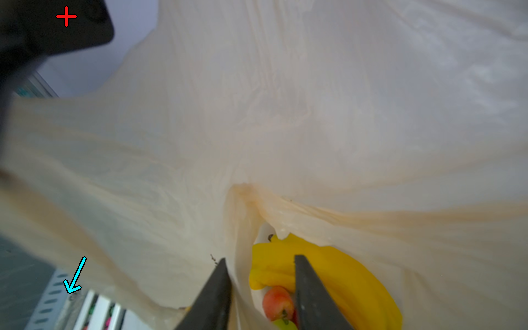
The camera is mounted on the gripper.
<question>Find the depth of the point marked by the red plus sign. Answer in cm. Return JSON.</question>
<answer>{"value_cm": 7.0}</answer>
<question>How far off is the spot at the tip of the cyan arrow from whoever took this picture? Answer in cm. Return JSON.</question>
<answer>{"value_cm": 29.0}</answer>
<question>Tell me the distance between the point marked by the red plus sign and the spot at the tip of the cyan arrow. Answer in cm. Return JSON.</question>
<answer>{"value_cm": 40.0}</answer>
